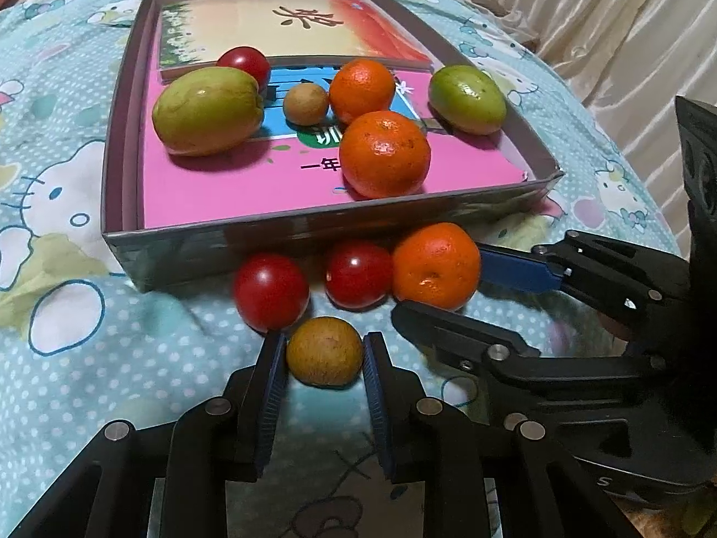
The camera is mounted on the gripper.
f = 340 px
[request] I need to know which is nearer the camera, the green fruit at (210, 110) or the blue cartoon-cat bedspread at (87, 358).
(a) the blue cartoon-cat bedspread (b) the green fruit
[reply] a
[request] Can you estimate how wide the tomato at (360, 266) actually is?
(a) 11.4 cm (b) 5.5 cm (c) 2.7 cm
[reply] c
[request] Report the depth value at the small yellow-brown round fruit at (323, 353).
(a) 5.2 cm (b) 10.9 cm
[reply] b
